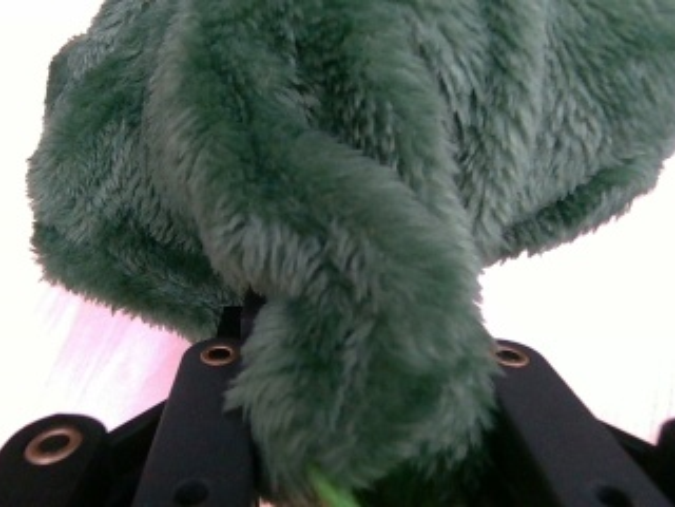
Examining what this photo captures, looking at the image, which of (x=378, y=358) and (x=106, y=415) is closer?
(x=378, y=358)

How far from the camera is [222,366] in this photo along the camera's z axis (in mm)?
75

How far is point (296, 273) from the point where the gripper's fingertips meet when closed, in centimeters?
4.3

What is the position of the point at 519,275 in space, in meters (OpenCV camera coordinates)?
(0.089, 0.011, 0.235)

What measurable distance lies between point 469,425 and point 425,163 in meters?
0.039

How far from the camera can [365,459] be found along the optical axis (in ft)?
0.206

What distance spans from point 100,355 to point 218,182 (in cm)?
17.1

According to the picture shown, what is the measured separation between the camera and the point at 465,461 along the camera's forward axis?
0.215 feet

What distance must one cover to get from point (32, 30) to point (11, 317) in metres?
0.170

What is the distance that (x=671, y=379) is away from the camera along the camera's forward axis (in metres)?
0.228

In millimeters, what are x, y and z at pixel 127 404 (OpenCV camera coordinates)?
(-96, 69, 201)

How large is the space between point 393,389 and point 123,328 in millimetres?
184

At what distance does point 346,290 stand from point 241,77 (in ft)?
0.127

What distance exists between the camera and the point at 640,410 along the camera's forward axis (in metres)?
0.222

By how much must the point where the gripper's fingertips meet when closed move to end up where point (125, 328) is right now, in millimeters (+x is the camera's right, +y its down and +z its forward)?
(-100, 28, 96)

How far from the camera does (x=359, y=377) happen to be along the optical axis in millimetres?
65

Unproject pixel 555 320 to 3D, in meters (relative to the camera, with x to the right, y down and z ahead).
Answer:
(0.105, 0.032, 0.231)

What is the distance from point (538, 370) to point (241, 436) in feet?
0.156

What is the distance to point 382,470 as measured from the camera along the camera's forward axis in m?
0.063

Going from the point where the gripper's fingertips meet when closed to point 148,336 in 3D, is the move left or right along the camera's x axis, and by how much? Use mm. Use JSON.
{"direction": "left", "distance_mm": 89}

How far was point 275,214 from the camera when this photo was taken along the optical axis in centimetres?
7.2

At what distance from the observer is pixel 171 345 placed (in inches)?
8.27

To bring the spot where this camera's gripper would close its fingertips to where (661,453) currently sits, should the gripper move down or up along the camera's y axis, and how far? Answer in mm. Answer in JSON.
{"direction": "down", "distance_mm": 19}

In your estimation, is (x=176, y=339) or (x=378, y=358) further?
(x=176, y=339)

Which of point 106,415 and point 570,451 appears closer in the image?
point 570,451
